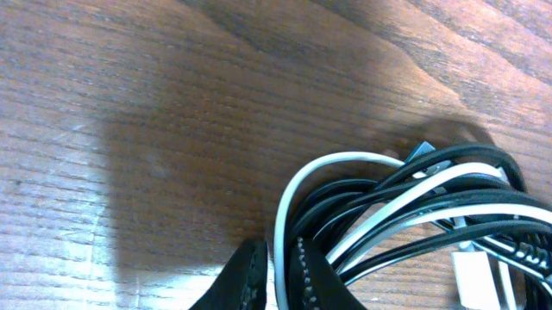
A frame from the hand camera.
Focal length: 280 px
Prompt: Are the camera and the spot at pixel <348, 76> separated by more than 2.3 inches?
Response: Yes

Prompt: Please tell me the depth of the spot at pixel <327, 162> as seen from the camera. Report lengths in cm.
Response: 9.8 centimetres

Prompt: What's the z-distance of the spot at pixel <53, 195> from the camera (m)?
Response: 0.081 metres

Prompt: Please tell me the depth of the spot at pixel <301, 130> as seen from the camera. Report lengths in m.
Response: 0.095 metres

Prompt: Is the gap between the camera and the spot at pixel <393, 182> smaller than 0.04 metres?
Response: No

